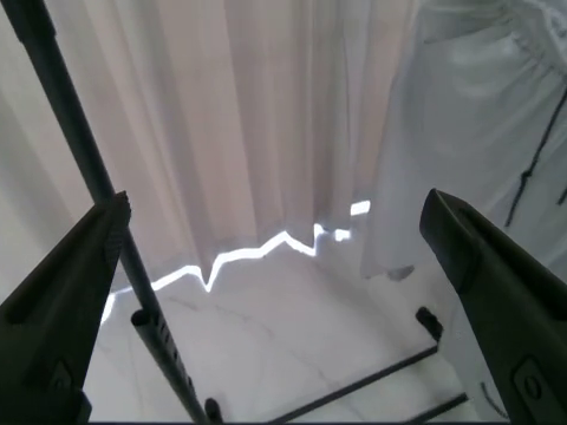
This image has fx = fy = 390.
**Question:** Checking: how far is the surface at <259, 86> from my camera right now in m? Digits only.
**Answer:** 1.090

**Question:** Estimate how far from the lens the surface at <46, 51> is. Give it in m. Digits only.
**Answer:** 0.177

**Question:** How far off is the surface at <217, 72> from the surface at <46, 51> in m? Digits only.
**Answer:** 0.883

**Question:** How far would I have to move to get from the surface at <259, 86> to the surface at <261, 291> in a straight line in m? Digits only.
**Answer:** 0.692

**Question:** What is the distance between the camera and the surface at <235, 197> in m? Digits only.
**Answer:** 1.309

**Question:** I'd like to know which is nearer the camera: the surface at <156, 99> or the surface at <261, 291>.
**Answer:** surface at <156, 99>

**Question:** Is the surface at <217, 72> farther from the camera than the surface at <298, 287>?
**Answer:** No.

